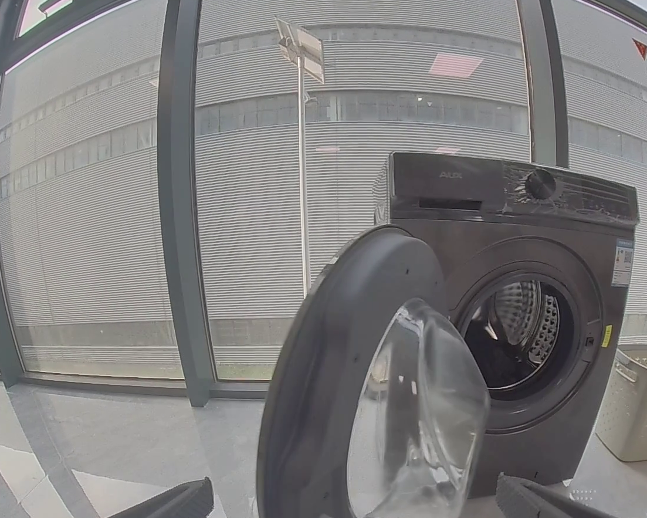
<question>How much more distant than the surface at [423, 468] is the surface at [603, 241]? In cm, please. Reply in plain English.</question>
<answer>It's 27.9 cm deeper.</answer>
<question>What depth does the camera see the surface at [464, 290] at? In cm, please. Reply in plain English.</question>
<answer>Looks like 54.5 cm.</answer>
<question>Where along the depth axis is the surface at [150, 412], counting from the camera? In cm, please. Reply in plain English.</question>
<answer>It's roughly 111.4 cm from the lens.</answer>
<question>Estimate the true distance between the surface at [283, 377] and the surface at [150, 412]. In cm, please. Reply in plain English.</question>
<answer>Looks like 129.7 cm.</answer>
<question>Compare the surface at [283, 377] with the surface at [404, 104]: which one is closer to the camera? Reply in plain English.</question>
<answer>the surface at [283, 377]</answer>
